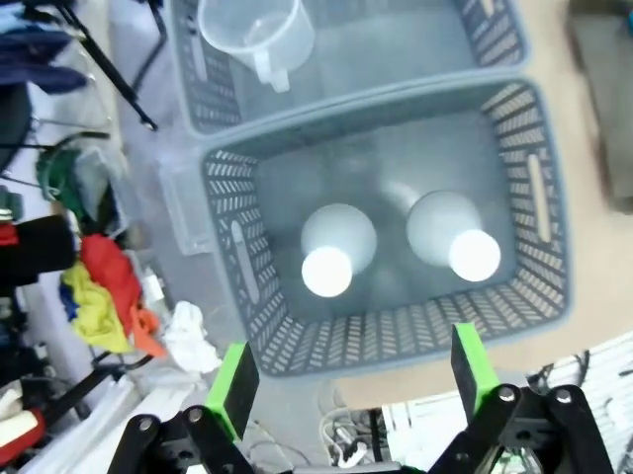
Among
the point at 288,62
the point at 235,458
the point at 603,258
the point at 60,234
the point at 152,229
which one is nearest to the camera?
the point at 235,458

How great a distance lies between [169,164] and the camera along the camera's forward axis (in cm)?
135.6

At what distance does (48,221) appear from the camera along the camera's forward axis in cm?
105.5

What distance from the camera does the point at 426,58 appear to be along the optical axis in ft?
1.170

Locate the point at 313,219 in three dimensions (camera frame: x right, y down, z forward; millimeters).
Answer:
(-6, -25, 392)

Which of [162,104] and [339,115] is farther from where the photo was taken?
[162,104]

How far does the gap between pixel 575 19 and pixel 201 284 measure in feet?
4.788

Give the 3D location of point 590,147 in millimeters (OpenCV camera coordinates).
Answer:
(340, -119, 345)

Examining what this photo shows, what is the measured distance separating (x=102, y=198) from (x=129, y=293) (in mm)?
396

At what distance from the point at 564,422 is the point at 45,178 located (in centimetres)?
174.5

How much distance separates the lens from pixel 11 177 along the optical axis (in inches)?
54.77

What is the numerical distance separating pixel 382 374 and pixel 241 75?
413 mm

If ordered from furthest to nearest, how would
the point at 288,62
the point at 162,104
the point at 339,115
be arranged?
the point at 162,104, the point at 288,62, the point at 339,115

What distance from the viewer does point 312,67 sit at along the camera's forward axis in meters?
0.376

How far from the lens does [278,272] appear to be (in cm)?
42.5

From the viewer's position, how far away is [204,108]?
313 mm

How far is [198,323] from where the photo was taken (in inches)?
55.87

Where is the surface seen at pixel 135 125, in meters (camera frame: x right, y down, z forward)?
(-0.787, -0.504, 1.356)

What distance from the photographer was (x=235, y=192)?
0.355m

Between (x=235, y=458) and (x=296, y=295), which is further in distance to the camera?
(x=296, y=295)

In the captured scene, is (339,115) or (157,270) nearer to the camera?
(339,115)

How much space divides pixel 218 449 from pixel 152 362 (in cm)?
172.2

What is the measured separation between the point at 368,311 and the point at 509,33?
33.7cm
